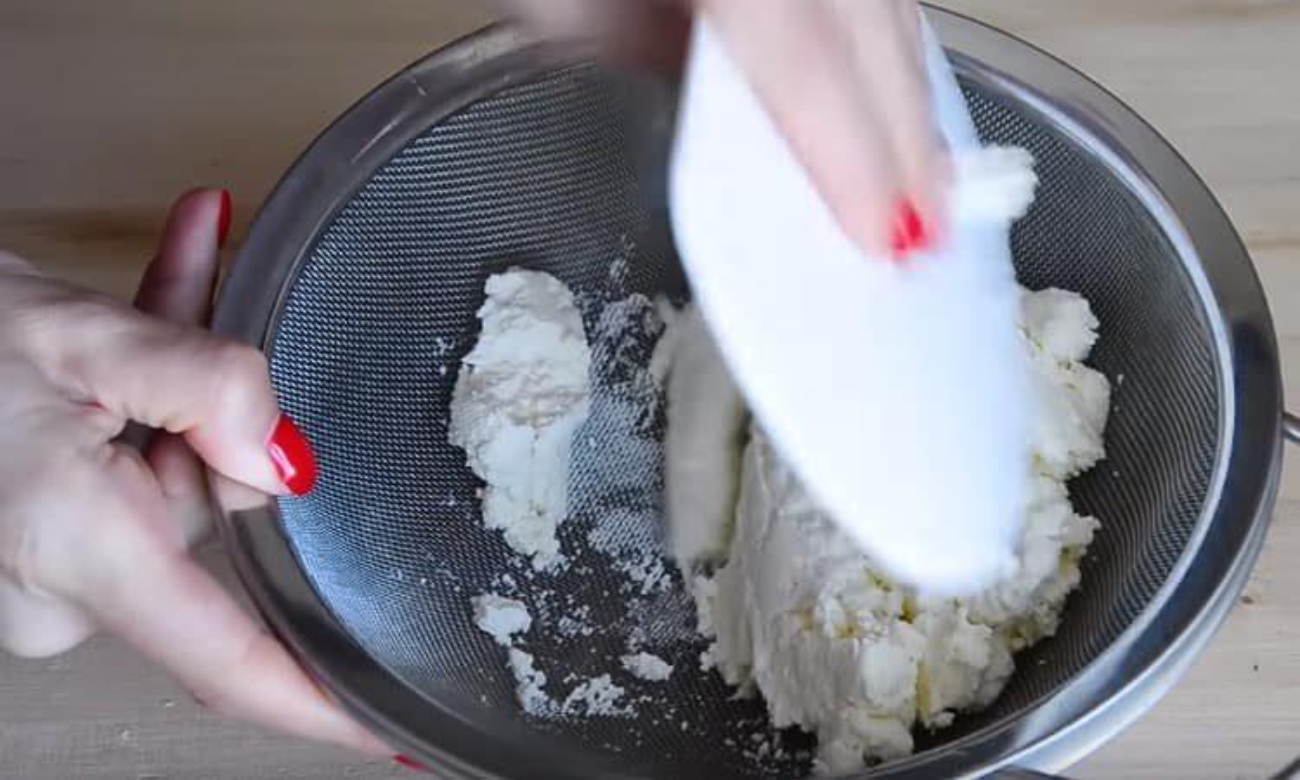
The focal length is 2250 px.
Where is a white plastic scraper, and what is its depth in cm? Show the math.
Location: (867, 331)
Endpoints: (701, 19), (997, 576)
Size in pixels = √((997 - 701)² + (576 - 19)²) = 631 px
Physical size ≈ 12.1 cm
Distance = focal length · physical size / size in pixels = 2250 · 12.1 / 631 = 43.1 cm
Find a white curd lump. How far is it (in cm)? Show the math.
Location: (839, 591)
Endpoints: (701, 616), (1103, 453)
Size in pixels = √((1103 - 701)² + (616 - 453)²) = 434 px
Physical size ≈ 9.8 cm
Distance = focal length · physical size / size in pixels = 2250 · 9.8 / 434 = 50.8 cm
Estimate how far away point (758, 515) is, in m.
0.532
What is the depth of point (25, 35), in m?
0.623
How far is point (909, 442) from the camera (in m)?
0.438
